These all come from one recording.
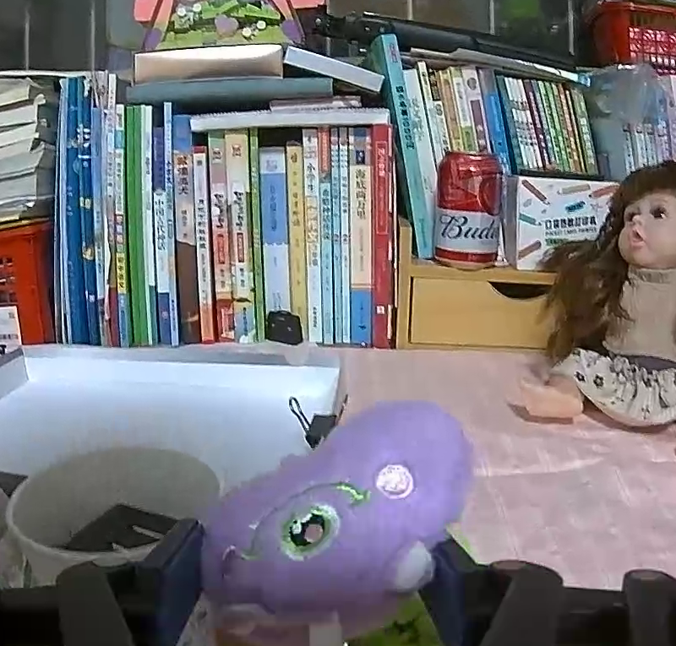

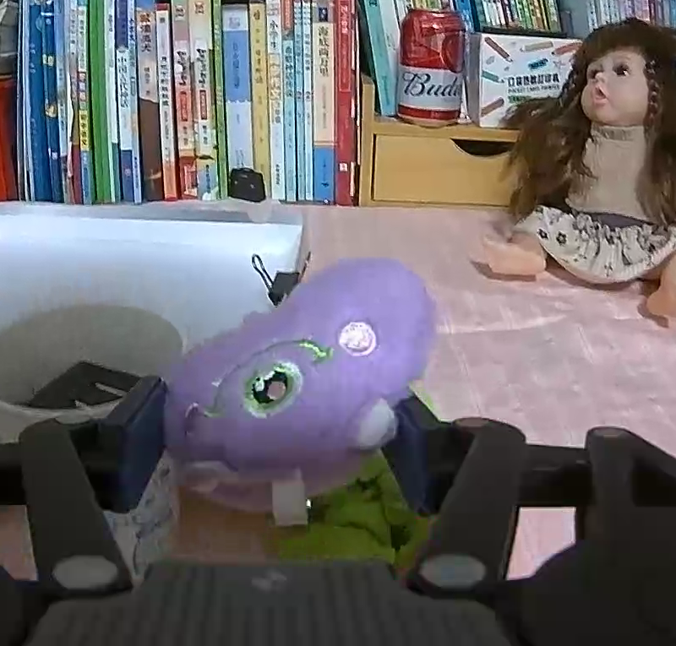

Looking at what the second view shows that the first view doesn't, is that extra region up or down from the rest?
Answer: Down
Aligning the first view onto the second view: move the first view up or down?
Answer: Up
